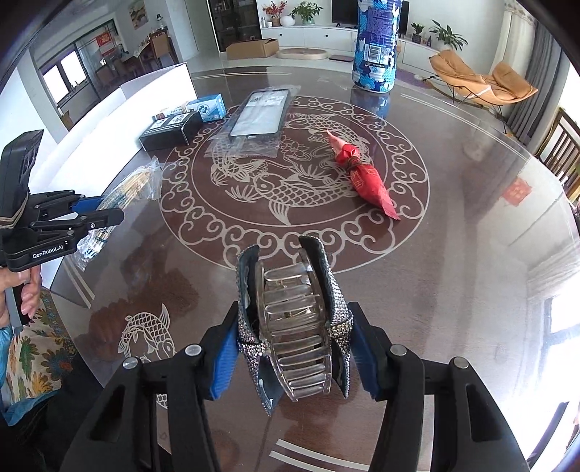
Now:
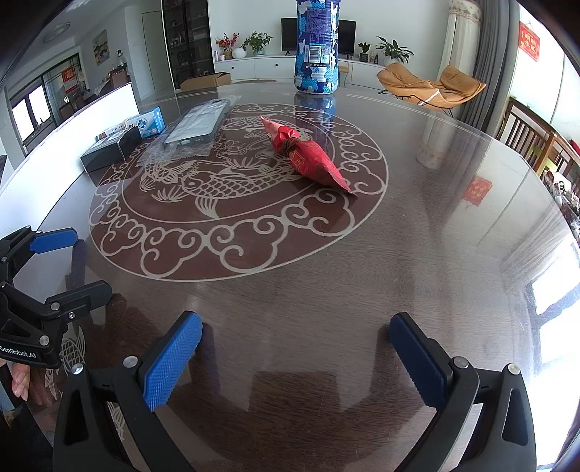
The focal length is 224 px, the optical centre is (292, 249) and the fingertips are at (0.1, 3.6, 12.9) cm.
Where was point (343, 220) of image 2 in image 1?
[387, 240]
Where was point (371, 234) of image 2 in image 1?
[405, 255]
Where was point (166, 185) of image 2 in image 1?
[239, 183]
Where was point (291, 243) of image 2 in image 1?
[347, 255]
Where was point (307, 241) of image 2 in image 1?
[358, 255]
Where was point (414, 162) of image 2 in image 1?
[452, 185]
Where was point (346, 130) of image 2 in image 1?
[398, 144]
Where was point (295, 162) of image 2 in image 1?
[355, 183]
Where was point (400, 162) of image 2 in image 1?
[441, 185]
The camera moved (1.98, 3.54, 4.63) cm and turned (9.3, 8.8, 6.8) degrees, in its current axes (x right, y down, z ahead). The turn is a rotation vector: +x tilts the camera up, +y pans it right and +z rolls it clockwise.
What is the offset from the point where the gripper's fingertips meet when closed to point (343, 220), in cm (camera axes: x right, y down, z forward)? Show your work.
In image 1: (387, 240)
Lens distortion: small
With the camera's turn undone = (387, 240) rotated by (-9.3, -8.8, -6.8) degrees = (349, 267)
Shift in y = 267 - 220 = 47 px
Pixels from centre = 267 - 249 = 18 px
Depth = (focal length * move down - pixels from centre * move ahead) / shift = (224 * 3.54 - 18 * 4.63) / 47 = (792.96 - 83.34) / 47 = 709.62 / 47 = 15.1 cm
Right of the camera = (x - centre x) * depth / focal length = (343 - 292) * 15.1 / 224 = 3.4 cm
Down from the camera = (y - centre y) * depth / focal length = (220 - 249) * 15.1 / 224 = -2.0 cm
From the fingertips = (right, down, depth) - fingertips = (3.4, -2.0, 15.1) - (0.1, 3.6, 12.9) = (3.3, -5.6, 2.2) cm
Between the fingers? no
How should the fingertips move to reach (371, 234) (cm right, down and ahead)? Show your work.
In image 1: (405, 255)
Lens distortion: small
With the camera's turn undone = (405, 255) rotated by (-9.3, -8.8, -6.8) degrees = (368, 279)
Shift in y = 279 - 234 = 45 px
Pixels from centre = 279 - 249 = 30 px
Depth = (focal length * move down - pixels from centre * move ahead) / shift = (224 * 3.54 - 30 * 4.63) / 45 = (792.96 - 138.9) / 45 = 654.06 / 45 = 14.5 cm
Right of the camera: about 5.3 cm
Down from the camera: about -1.0 cm
From the fingertips = (right, down, depth) - fingertips = (5.3, -1.0, 14.5) - (0.1, 3.6, 12.9) = (5.2, -4.6, 1.6) cm
Between the fingers? no
